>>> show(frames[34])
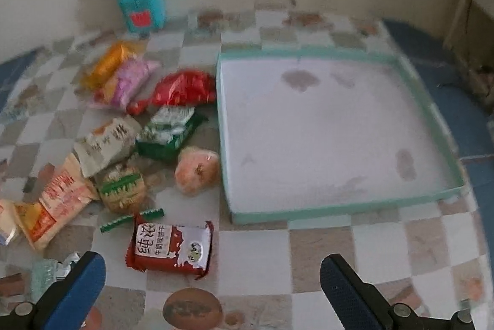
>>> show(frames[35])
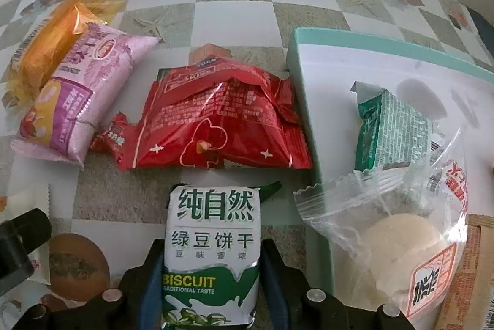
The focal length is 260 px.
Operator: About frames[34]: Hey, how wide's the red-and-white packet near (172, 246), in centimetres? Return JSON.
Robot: {"estimate_cm": 4.0}
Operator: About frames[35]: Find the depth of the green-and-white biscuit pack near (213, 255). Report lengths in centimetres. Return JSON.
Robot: {"estimate_cm": 10.3}
